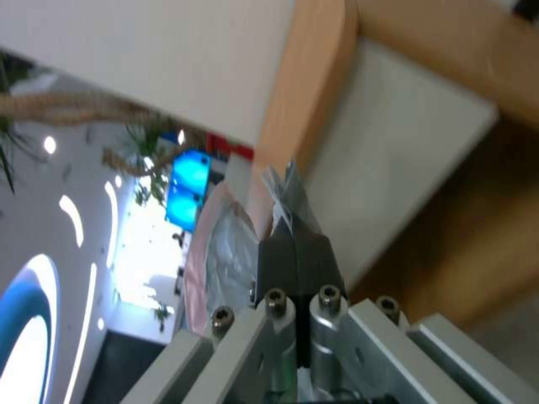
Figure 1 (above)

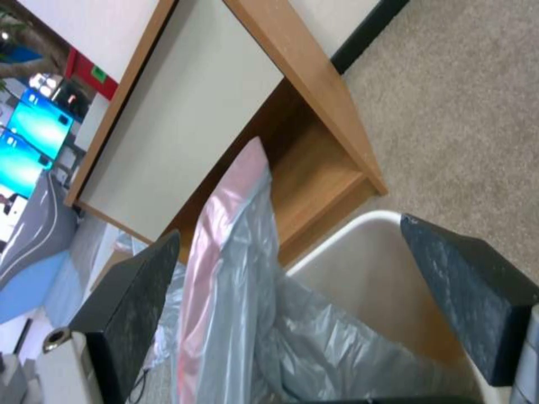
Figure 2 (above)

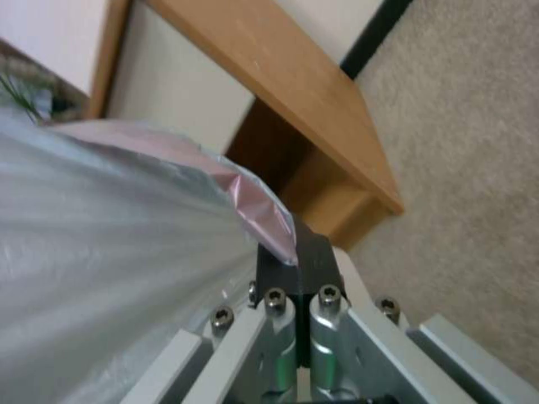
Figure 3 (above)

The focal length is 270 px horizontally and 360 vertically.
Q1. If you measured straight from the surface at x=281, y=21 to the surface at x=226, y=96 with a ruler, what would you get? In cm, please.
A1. Looks like 26.6cm.

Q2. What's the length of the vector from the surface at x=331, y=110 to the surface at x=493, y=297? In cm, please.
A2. The distance is about 28.6cm.

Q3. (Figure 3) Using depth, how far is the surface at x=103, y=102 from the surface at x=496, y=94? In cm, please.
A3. Close to 52.6cm.

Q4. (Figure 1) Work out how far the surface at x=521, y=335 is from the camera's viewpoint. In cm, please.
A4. The camera is 43.5cm from the surface at x=521, y=335.

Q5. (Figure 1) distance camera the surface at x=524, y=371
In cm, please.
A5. It's 42.4cm away.

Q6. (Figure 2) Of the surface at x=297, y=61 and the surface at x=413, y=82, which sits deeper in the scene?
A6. The surface at x=413, y=82.

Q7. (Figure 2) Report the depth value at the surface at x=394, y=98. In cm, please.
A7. Its depth is about 61.3cm.

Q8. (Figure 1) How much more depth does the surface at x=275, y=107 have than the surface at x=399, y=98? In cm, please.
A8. My estimate is 25.1cm.

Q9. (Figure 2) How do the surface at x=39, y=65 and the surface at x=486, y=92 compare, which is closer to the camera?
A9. The surface at x=486, y=92 is the nearer one.

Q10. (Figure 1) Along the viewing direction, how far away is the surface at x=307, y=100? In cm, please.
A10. Somewhere near 27.6cm.

